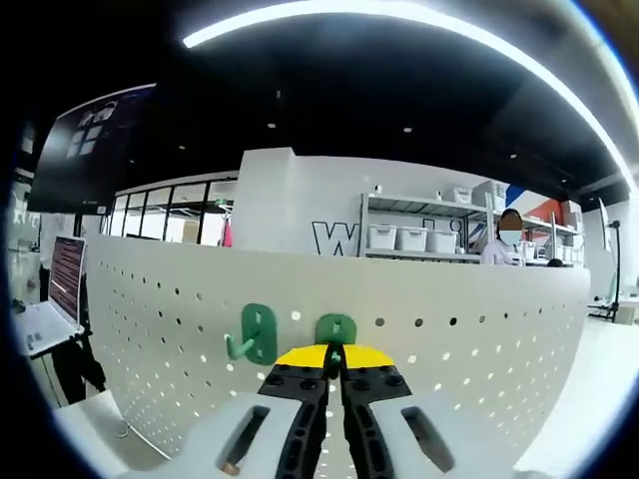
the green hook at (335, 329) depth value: 0.12 m
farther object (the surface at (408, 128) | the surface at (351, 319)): The surface at (408, 128)
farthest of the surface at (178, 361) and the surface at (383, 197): The surface at (383, 197)
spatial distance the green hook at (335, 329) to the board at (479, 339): 0.11 m
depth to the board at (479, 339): 0.11 m
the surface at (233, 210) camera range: 2.56 m
